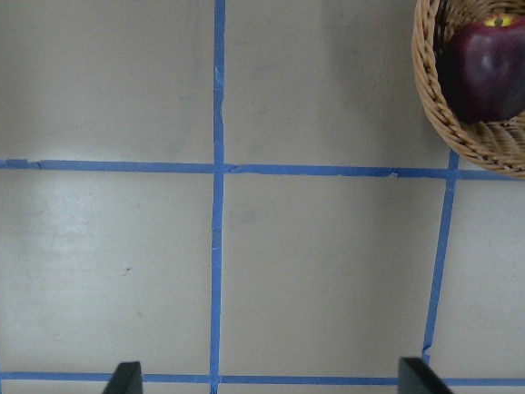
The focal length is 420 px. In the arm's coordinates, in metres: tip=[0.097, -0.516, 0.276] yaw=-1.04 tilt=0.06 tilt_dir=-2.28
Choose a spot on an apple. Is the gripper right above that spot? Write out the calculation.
Apple: at (481, 63)
Going straight down, the gripper lands at: (244, 233)
Gap right in the picture ≈ 0.187 m
Gap up in the picture ≈ 0.149 m
Picture right, in the arm's axes = (cos(yaw), sin(yaw)) = (cos(-1.04), sin(-1.04)) = (0.506, -0.862)
Picture up, in the arm's axes = (-sin(yaw), cos(yaw)) = (0.862, 0.506)
Move = gap right * picture right + gap up * picture up = 0.187 * (0.506, -0.862) + 0.149 * (0.862, 0.506) = (0.223, -0.086) m
New position = tip + move = (0.097, -0.516) + (0.223, -0.086) = (0.320, -0.602) m
Distance to move = sqrt(0.223^2 + (-0.086)^2) = 0.239 m
Lined up (within 0.02 m)? 0.239 >= 0.02, so no
